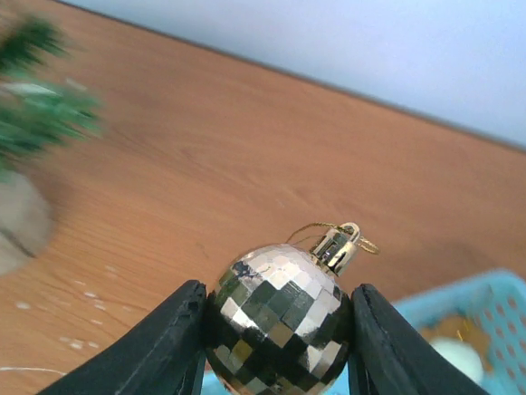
Q: If the gold cap at (334, 250) stays put, which way does the light blue basket at (497, 299) go to reach it, right or left?
(A) left
(B) right
A: A
Q: With the light blue basket at (497, 299) as the destination, does the ball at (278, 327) travel closer to the camera or farther from the camera?
(A) farther
(B) closer
A: A
Q: Determine if the ball sits right or left of the light blue basket at (497, 299) in the picture.
(A) right
(B) left
A: B
Q: Which way, closer to the camera or farther from it, must the light blue basket at (497, 299) be carried to arrive at the gold cap at (334, 250)?
(A) closer
(B) farther
A: A
Q: Looking at the picture, is the ball down or up from the gold cap at (334, 250)? Just say which.
(A) up
(B) down
A: B
